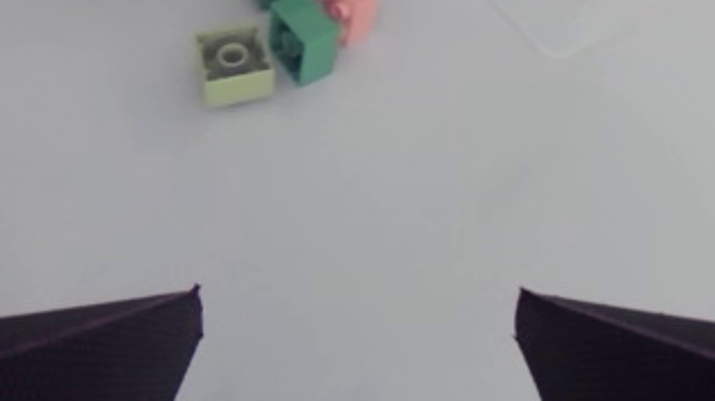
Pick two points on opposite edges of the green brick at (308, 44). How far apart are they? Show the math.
Real size ≈ 4.2 cm
Edge pixels: (276, 4), (330, 71)
Size in the image = √((330 − 276)² + (71 − 4)²) = 86 px
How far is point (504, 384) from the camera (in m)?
0.196
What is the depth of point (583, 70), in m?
0.293
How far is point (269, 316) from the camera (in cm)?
19.3
